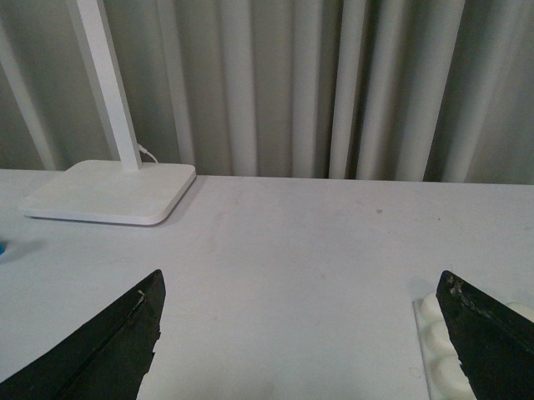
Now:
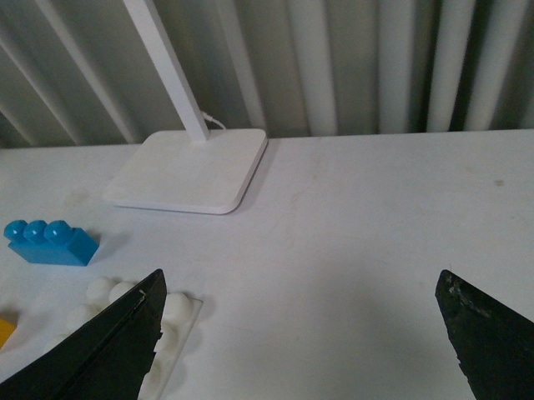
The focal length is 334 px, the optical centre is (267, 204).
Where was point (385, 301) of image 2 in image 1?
[293, 286]
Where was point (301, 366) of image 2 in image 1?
[218, 338]
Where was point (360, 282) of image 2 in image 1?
[273, 274]
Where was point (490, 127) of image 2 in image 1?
[373, 176]
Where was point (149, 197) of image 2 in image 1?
[73, 208]
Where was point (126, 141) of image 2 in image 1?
[47, 169]
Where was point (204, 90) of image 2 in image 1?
[141, 127]
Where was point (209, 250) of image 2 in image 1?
[132, 253]
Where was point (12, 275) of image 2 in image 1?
out of view
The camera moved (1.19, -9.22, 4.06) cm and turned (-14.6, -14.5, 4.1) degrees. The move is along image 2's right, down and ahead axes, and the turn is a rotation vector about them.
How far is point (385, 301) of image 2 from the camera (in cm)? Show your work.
In image 1: (293, 286)
Lens distortion: small
Without the rotation = (293, 286) rotated by (14.6, 14.5, -4.1) degrees = (383, 196)
Disparity in y = 196 − 301 = -105 px
Pixels from centre = 196 − 204 = -8 px
Depth = (focal length × move down − pixels from centre × move ahead) ÷ disparity = (334 × (-9.22) − (-8) × 4.06) ÷ (-105) = (-3079.48 − (-32.48)) ÷ (-105) = -3047 ÷ (-105) = 29.0 cm
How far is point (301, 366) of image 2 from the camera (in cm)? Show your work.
In image 1: (218, 338)
Lens distortion: small
Without the rotation = (218, 338) rotated by (14.6, 14.5, -4.1) degrees = (310, 246)
Disparity in y = 246 − 366 = -120 px
Pixels from centre = 246 − 204 = 42 px
Depth = (focal length × move down − pixels from centre × move ahead) ÷ disparity = (334 × (-9.22) − 42 × 4.06) ÷ (-120) = (-3079.48 − 170.52) ÷ (-120) = -3250 ÷ (-120) = 27.1 cm
